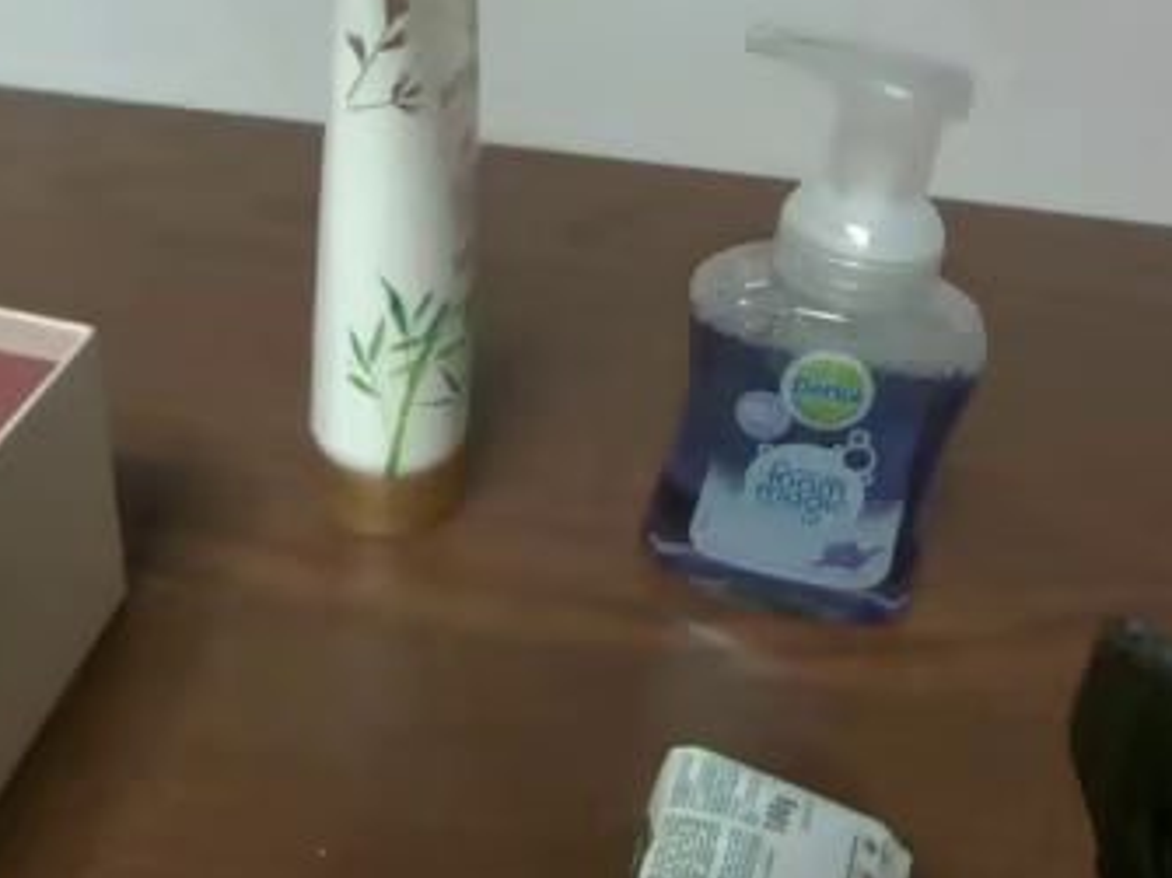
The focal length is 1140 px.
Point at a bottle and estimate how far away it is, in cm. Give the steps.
Pixel: (837, 330)
Opposite edges: (692, 295), (981, 362)
Apparent size = sqrt((981 - 692)^2 + (362 - 295)^2) = 297 px
Physical size ≈ 7.7 cm
Distance from the camera = focal length * physical size / apparent size = 1140 * 7.7 / 297 = 29.6 cm
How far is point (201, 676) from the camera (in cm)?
29.9
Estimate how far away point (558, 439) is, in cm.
40.1
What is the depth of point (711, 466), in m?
0.33
